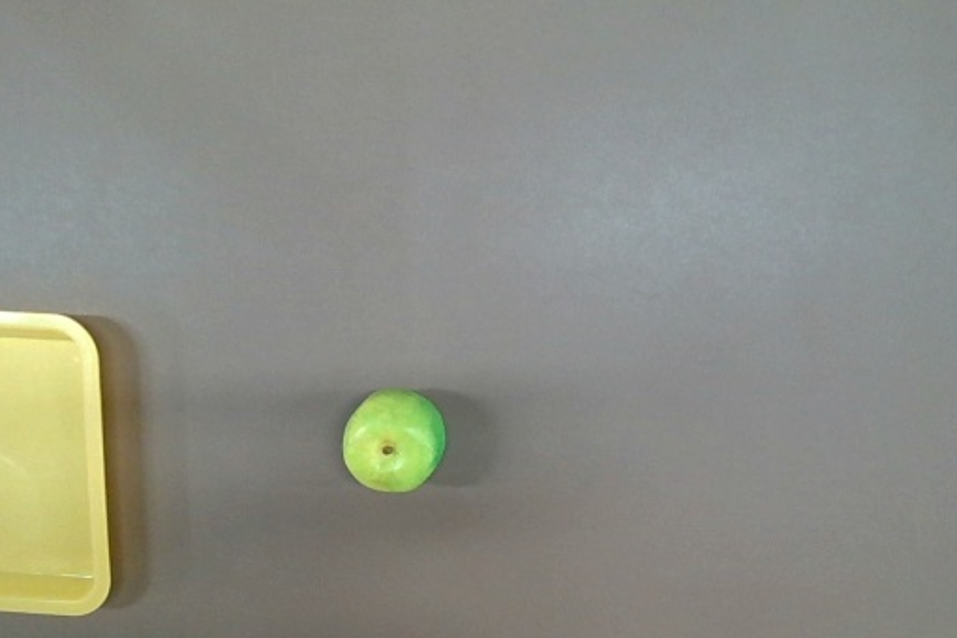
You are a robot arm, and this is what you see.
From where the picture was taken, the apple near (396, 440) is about 547 mm away.
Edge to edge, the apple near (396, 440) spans 78 mm.
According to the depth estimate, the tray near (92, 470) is 606 mm from the camera.
